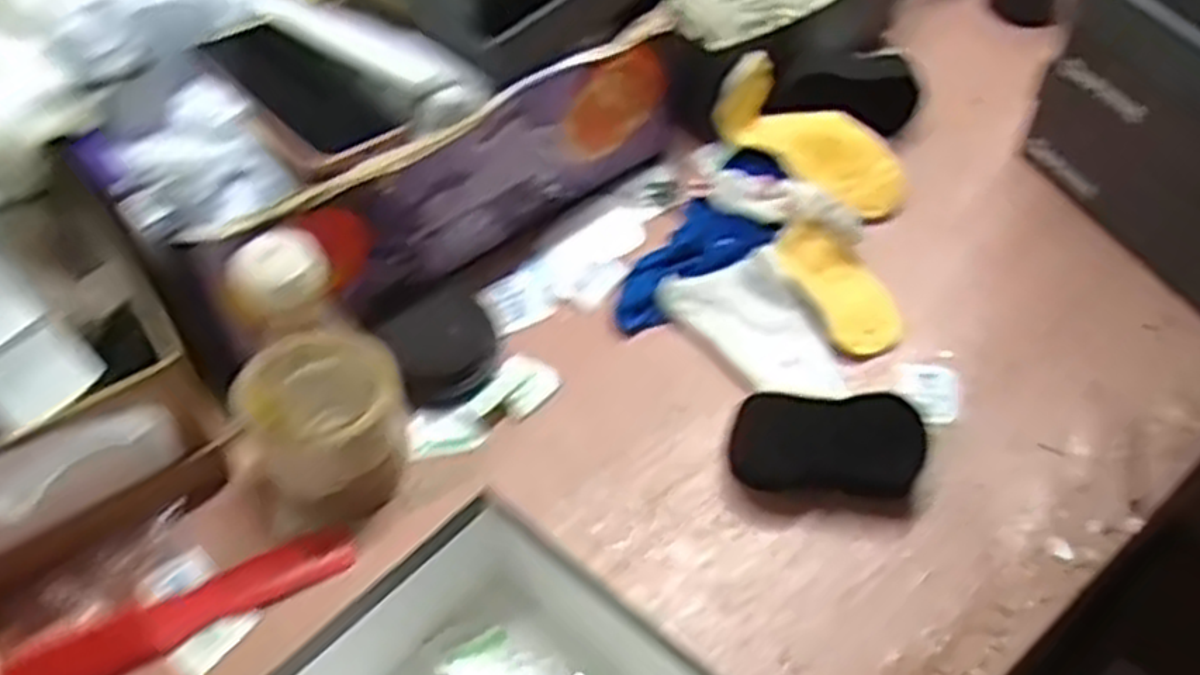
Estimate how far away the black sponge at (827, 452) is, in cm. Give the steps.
Endpoints: (726, 446), (928, 446)
Actual span ≈ 13.2 cm
Span in the image = 928 − 726 = 202 px
Focal length ≈ 1040 px
Distance from the camera = focal length × actual span / span in the image = 1040 × 13.2 / 202 = 68.0 cm
